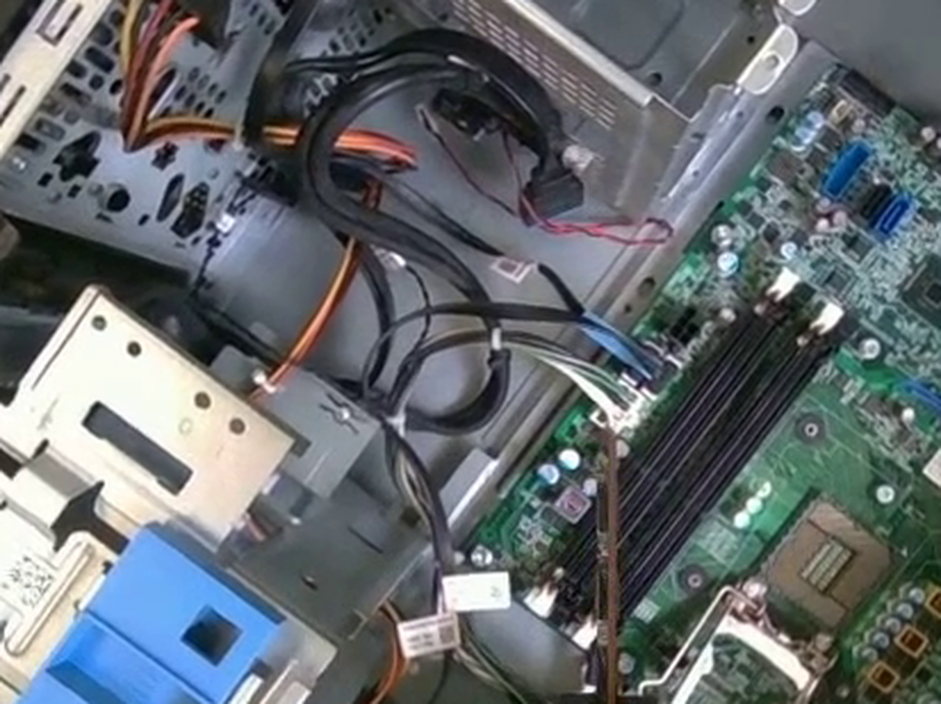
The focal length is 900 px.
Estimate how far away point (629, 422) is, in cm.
34.4
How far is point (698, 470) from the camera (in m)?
0.350
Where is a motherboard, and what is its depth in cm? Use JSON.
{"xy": [930, 449], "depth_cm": 35.4}
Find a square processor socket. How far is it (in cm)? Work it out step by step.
Location: (828, 563)
Endpoints: (786, 535), (866, 595)
Size in the image = sqrt((866 - 786)^2 + (595 - 535)^2) = 100 px
True size ≈ 4.0 cm
Depth = focal length * true size / size in the image = 900 * 4.0 / 100 = 36.0 cm
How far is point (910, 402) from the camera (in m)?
0.353
